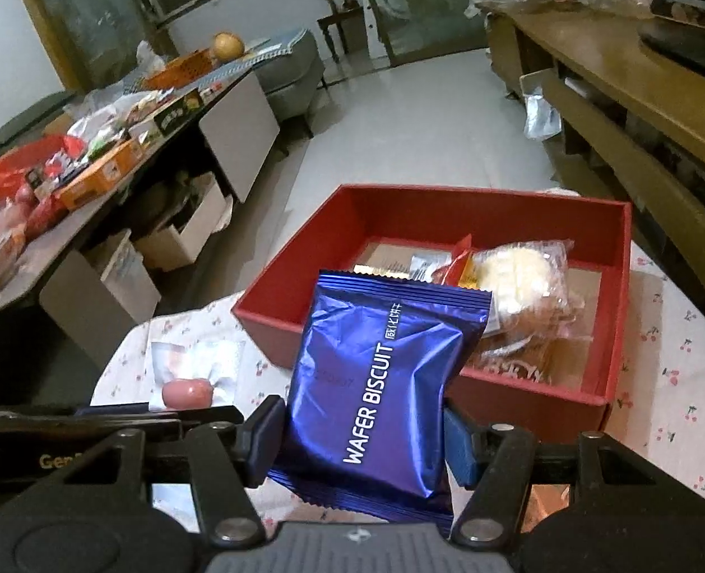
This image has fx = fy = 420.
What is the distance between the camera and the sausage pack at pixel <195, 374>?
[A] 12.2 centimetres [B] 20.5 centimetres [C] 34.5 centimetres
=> [B]
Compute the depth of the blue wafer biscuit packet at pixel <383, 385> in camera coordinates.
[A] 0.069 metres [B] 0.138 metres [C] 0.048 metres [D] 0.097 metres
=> [B]
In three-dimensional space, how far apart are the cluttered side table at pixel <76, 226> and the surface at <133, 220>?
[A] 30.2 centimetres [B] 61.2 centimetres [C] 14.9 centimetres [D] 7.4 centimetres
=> [A]
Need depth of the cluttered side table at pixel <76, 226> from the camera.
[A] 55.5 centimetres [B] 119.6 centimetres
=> [A]
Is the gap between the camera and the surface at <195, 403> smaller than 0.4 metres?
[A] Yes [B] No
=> [A]
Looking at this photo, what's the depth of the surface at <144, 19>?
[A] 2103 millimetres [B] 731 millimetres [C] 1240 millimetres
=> [A]
